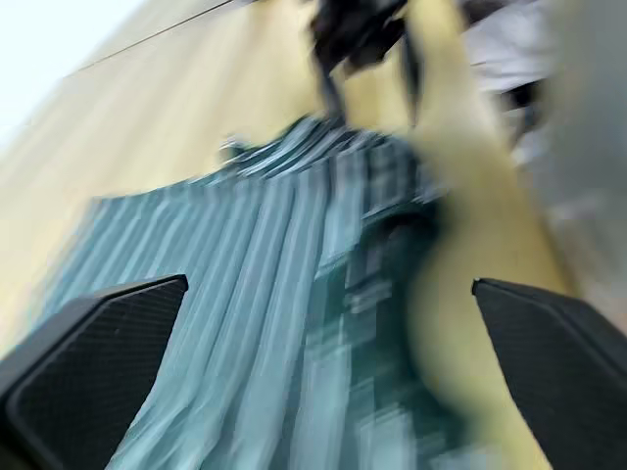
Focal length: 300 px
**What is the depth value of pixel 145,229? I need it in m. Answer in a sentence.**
From the lens, pixel 145,229 is about 0.327 m away.

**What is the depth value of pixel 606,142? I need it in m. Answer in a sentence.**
From the lens, pixel 606,142 is about 0.133 m away.

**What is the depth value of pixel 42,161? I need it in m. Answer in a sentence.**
From the lens, pixel 42,161 is about 0.542 m away.

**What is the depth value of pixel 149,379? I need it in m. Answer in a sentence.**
From the lens, pixel 149,379 is about 0.077 m away.

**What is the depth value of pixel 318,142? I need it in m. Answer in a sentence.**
From the lens, pixel 318,142 is about 0.293 m away.

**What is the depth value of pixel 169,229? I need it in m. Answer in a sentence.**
From the lens, pixel 169,229 is about 0.312 m away.

